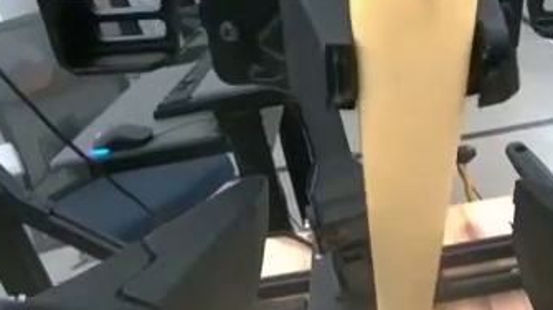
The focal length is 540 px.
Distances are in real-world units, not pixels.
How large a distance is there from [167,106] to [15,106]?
817 millimetres

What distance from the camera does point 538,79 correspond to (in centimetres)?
315.0

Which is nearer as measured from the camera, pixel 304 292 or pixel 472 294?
pixel 472 294

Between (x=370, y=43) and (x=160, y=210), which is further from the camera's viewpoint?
(x=160, y=210)

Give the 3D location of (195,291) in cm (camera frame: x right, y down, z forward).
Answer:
(-1.0, 1.7, 7.2)

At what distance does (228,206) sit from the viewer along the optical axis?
0.089m

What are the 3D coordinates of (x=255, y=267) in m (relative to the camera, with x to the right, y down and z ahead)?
(-0.003, 0.020, 0.098)

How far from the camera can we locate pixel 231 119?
1057 mm

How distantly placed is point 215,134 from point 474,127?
6.999 feet

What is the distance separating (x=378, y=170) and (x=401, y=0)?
1.22 inches

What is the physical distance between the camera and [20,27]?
6.489 feet

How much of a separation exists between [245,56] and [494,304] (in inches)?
20.43

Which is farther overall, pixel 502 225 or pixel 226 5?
pixel 502 225

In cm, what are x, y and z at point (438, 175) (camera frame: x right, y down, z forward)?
(2.8, 0.4, 9.0)

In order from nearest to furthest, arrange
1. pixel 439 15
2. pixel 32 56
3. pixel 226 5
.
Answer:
pixel 439 15 < pixel 226 5 < pixel 32 56

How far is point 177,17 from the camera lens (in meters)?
0.170

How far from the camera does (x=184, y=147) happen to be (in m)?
1.077

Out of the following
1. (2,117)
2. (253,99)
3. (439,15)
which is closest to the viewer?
(439,15)

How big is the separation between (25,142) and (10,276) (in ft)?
3.791

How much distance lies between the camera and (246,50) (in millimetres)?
147

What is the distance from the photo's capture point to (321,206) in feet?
1.793

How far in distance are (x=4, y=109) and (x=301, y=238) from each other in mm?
1345

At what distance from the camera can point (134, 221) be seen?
1459mm
